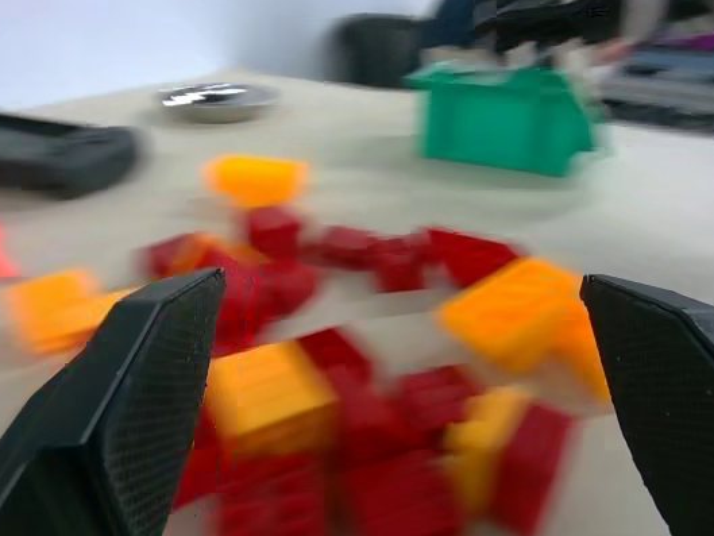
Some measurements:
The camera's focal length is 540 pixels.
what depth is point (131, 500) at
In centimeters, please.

Depth: 6.4 cm.

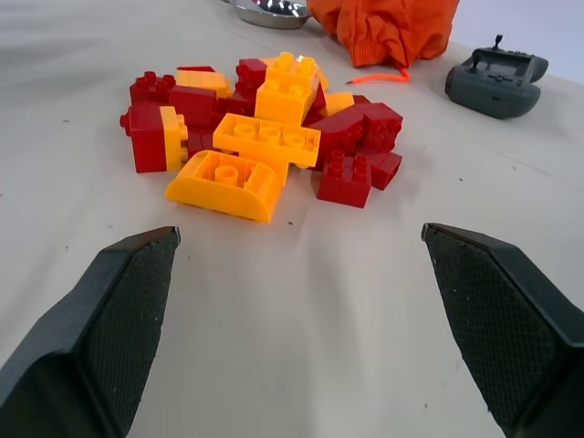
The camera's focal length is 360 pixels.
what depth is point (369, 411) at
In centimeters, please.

Depth: 13.4 cm.

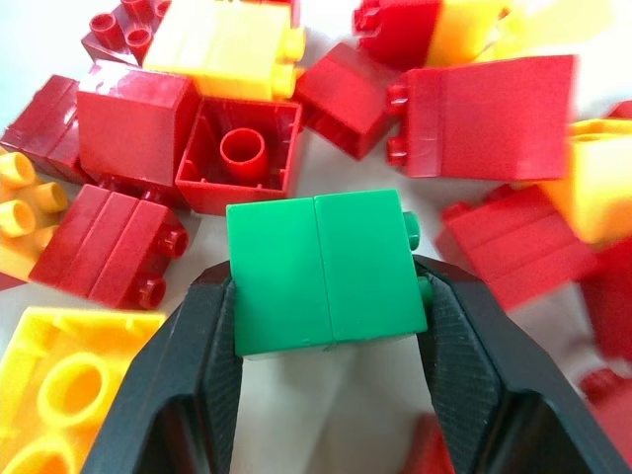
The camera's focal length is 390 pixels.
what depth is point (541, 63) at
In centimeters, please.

Depth: 9.6 cm.

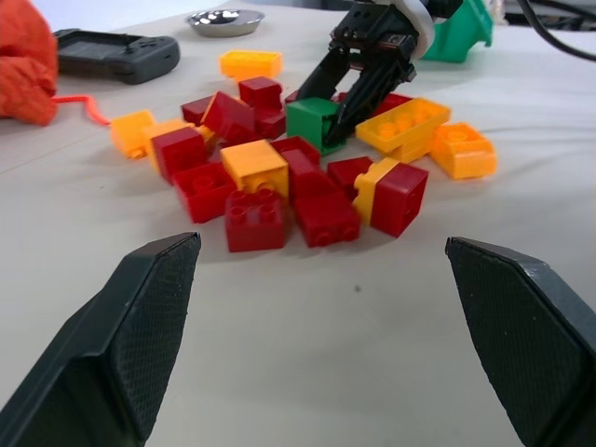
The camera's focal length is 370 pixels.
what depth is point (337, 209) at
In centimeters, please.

Depth: 21.6 cm.

